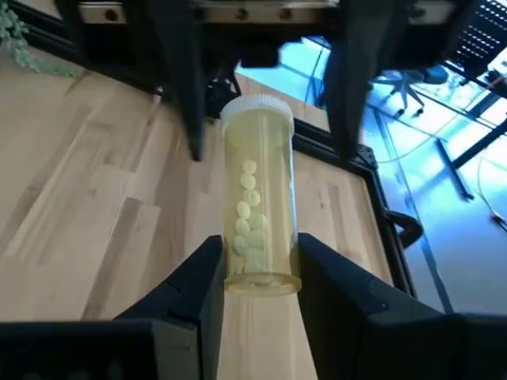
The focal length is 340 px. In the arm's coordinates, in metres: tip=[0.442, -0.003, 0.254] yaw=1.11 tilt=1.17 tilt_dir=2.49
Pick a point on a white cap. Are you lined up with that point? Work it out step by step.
White cap: at (258, 100)
Going straight down, the gripper lands at: (262, 247)
Error right in the image ≈ -0.010 m
Error up in the image ≈ 0.045 m
Image right, in the arm's axes = (cos(yaw), sin(yaw)) = (cos(1.11), sin(1.11)) = (0.445, 0.896)
Image up, in the arm's axes = (-sin(yaw), cos(yaw)) = (-0.896, 0.445)
Move = error right · image right + error up · image up = -0.010 · (0.445, 0.896) + 0.045 · (-0.896, 0.445) = (-0.045, 0.011) m
Goal = tip + move = (0.442, -0.003) + (-0.045, 0.011) = (0.397, 0.008) m
Distance to move = √((-0.045)² + 0.011²) = 0.046 m
Lined up (within 0.02 m)? 0.046 ≥ 0.02, so no
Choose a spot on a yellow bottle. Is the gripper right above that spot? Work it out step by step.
Yellow bottle: at (258, 126)
Going straight down, the gripper lands at: (262, 247)
Error right in the image ≈ -0.009 m
Error up in the image ≈ 0.034 m
Image right, in the arm's axes = (cos(yaw), sin(yaw)) = (cos(1.11), sin(1.11)) = (0.445, 0.896)
Image up, in the arm's axes = (-sin(yaw), cos(yaw)) = (-0.896, 0.445)
Move = error right · image right + error up · image up = -0.009 · (0.445, 0.896) + 0.034 · (-0.896, 0.445) = (-0.034, 0.007) m
Goal = tip + move = (0.442, -0.003) + (-0.034, 0.007) = (0.408, 0.004) m
Distance to move = √((-0.034)² + 0.007²) = 0.035 m
Lined up (within 0.02 m)? 0.035 ≥ 0.02, so no
